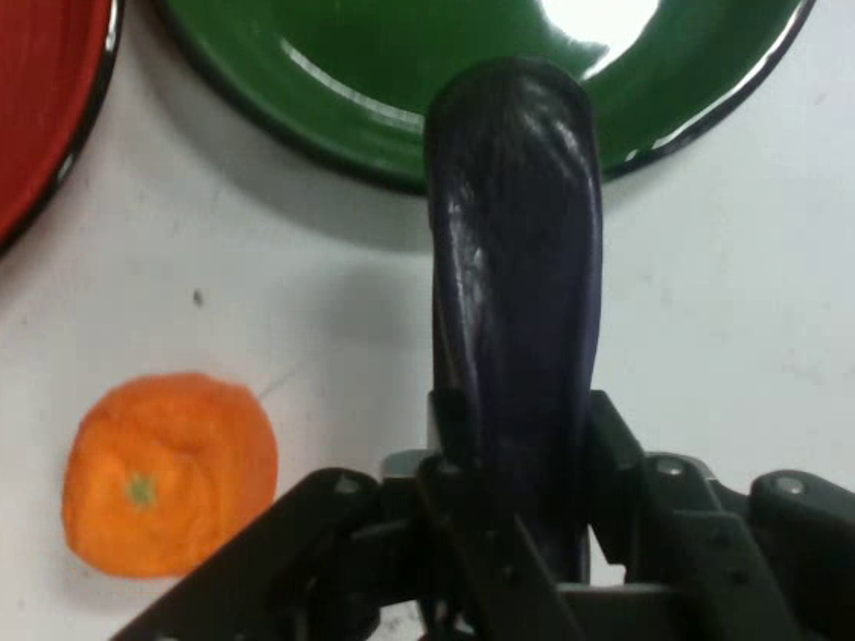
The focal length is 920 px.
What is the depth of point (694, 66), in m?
0.294
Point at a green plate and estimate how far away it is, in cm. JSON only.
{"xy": [340, 19], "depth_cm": 30.4}
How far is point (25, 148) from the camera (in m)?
0.291
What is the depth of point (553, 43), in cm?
30.4
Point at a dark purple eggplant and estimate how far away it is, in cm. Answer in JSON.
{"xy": [513, 261], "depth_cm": 16.7}
